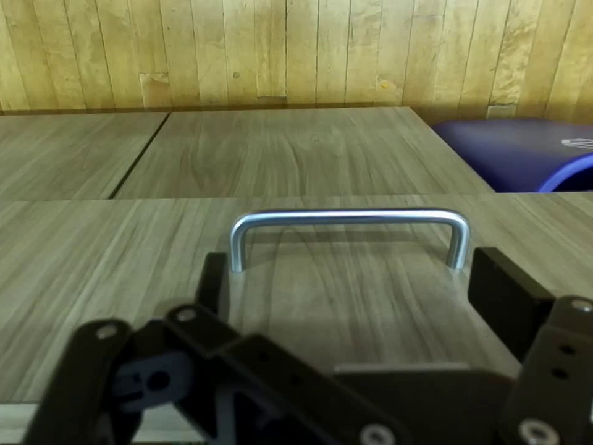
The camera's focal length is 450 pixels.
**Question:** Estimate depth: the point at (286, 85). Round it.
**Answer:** 0.89 meters, roughly.

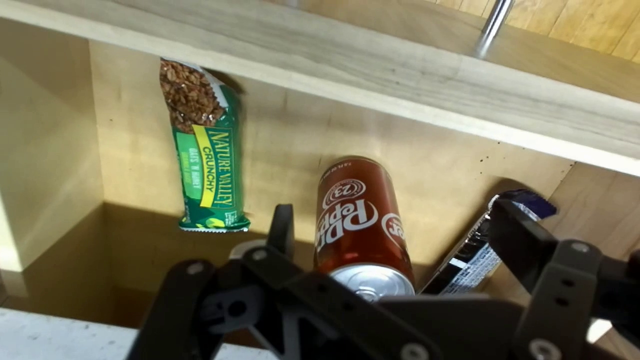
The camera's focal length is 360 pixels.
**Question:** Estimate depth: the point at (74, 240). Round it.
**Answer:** 0.26 meters, roughly.

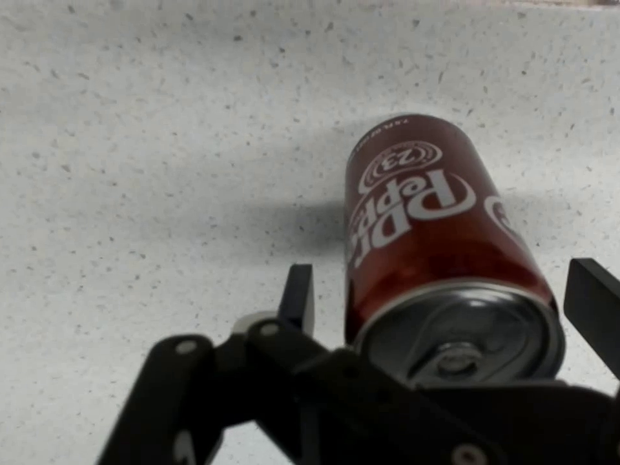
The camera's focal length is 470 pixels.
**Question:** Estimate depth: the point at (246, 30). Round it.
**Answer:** 0.18 meters, roughly.

